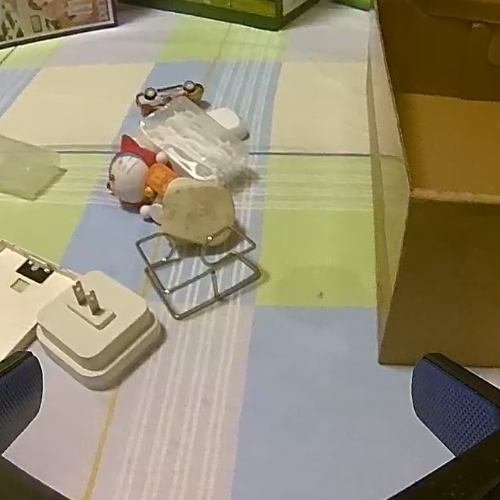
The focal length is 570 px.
> Check whether the white plug adapter measures more than 5 centimeters from side to side. Reply YES or NO.
YES
> Depth estimate for the white plug adapter, please.
32.6 centimeters, roughly.
